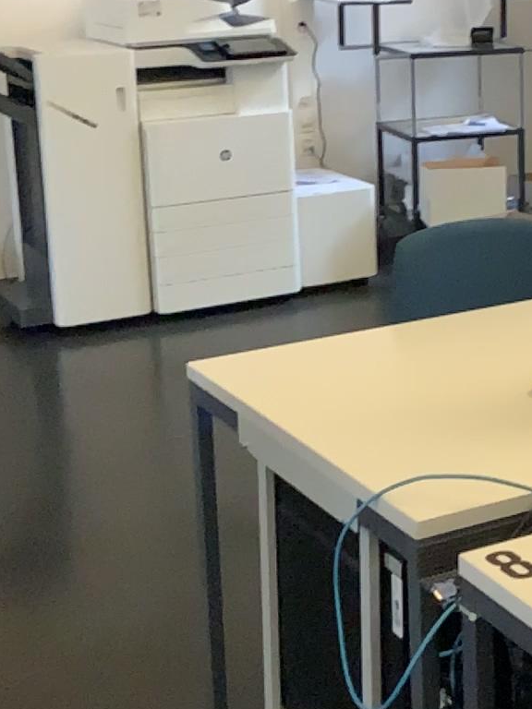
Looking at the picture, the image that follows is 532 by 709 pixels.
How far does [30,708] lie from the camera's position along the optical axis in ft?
9.63

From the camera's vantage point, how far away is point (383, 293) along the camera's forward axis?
2.92 meters

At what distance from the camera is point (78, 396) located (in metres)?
4.75

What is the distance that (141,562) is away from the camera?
3534 mm

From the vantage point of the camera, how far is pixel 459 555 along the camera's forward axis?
1.84 m

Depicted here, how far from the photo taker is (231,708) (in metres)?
2.77

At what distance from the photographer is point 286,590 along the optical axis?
243 cm

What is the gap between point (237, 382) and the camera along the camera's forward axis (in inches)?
95.9

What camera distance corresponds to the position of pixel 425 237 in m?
2.98
